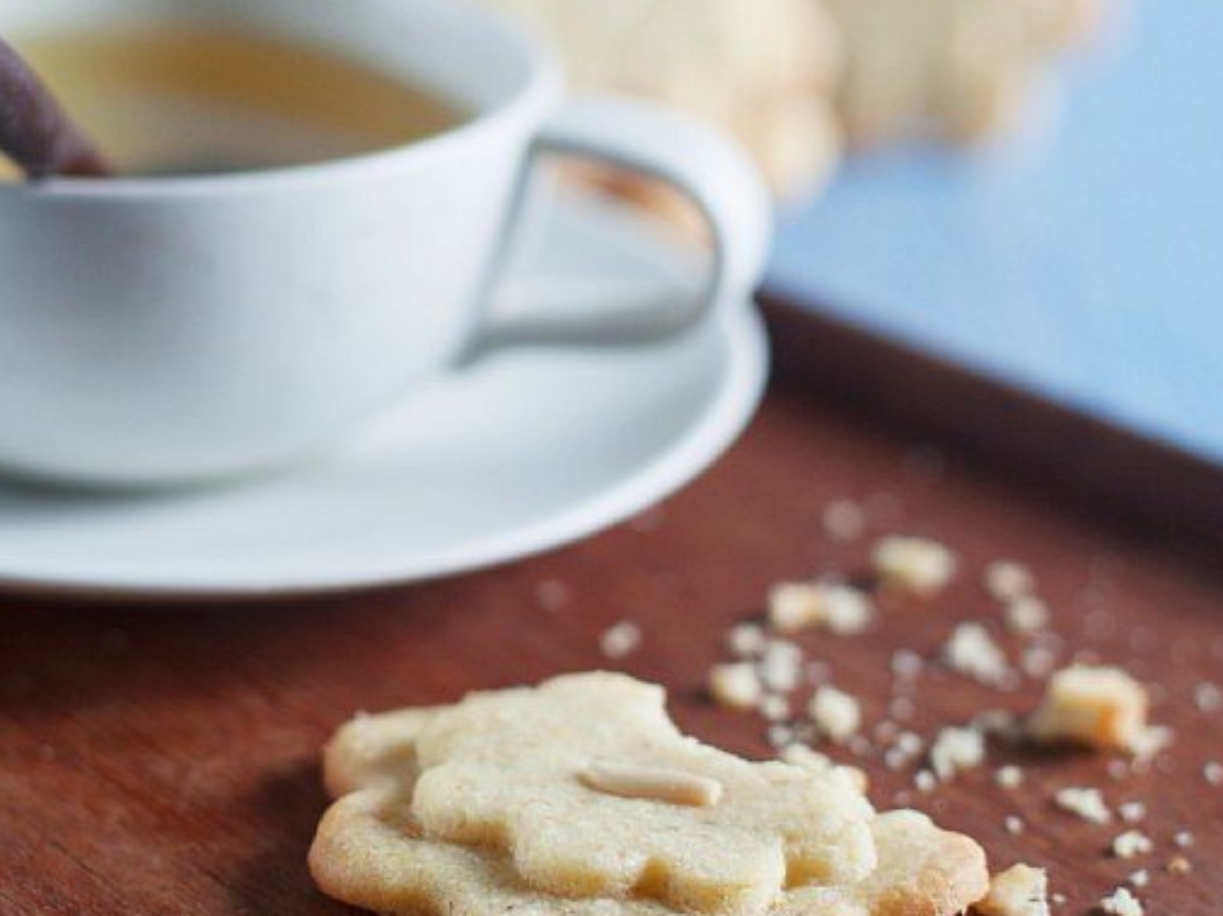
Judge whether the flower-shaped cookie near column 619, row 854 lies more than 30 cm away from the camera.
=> yes
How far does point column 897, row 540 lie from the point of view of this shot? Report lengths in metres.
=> 0.532 m
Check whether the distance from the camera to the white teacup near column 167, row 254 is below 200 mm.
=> no
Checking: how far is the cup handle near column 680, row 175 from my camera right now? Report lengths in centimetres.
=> 52.4 cm
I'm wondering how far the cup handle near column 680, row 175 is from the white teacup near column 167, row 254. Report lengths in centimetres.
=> 6.6 cm
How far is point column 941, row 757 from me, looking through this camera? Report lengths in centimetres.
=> 48.4 cm
